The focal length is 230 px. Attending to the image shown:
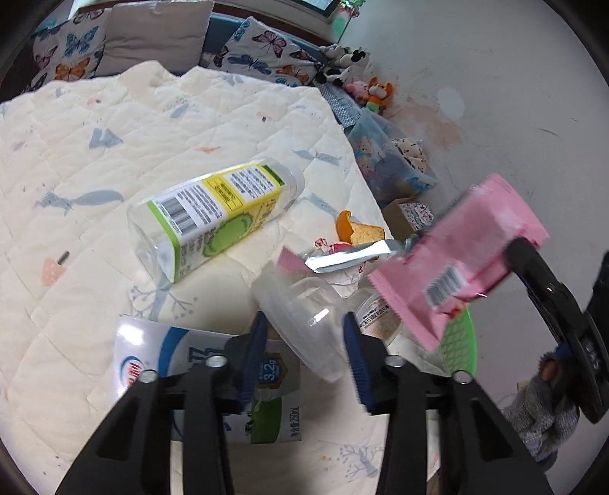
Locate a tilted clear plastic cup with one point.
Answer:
(305, 324)

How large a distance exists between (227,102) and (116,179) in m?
0.220

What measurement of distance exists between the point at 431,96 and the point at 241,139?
1.206 m

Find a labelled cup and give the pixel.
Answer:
[377,316]

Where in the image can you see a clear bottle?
(213, 217)

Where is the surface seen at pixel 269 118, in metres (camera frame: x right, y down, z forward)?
(-0.054, -0.224, 0.322)

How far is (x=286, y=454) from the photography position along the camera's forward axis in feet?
0.427

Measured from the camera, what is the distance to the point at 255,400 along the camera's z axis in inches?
4.26

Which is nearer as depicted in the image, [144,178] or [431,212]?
[144,178]

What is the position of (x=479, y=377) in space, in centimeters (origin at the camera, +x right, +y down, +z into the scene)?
(86.6, 58.7, 79.9)

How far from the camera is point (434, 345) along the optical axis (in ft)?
0.463

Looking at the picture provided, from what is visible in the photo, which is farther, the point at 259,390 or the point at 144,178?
the point at 144,178

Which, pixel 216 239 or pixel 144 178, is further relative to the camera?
pixel 144 178

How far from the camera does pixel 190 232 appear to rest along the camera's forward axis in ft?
0.398

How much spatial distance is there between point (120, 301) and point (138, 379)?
0.308ft

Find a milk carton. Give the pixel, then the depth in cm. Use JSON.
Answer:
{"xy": [151, 348], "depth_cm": 9.4}

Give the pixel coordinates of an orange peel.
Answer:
(354, 229)

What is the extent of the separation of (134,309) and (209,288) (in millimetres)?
61

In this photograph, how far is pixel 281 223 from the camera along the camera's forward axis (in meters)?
0.234

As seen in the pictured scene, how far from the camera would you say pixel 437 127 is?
908 mm

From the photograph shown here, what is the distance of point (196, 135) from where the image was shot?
232 millimetres

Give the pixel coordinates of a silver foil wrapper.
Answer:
(350, 257)

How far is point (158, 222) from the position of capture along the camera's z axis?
111 mm
